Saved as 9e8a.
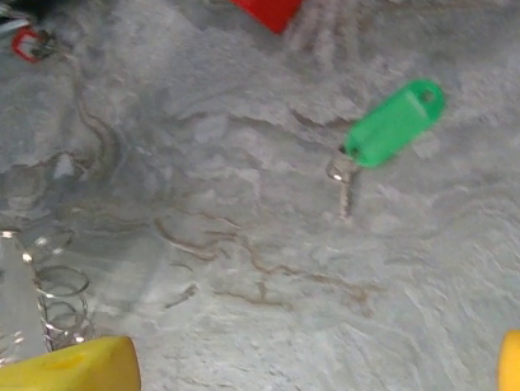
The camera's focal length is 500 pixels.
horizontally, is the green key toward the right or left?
right
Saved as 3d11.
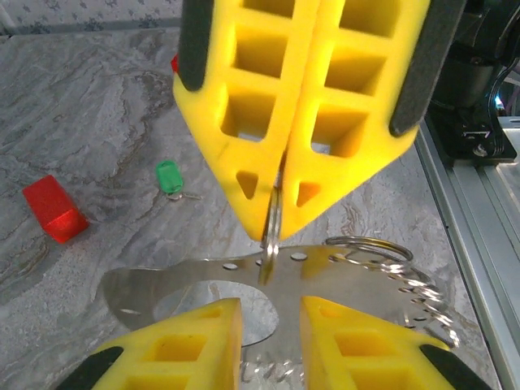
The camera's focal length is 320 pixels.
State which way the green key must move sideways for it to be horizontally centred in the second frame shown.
right
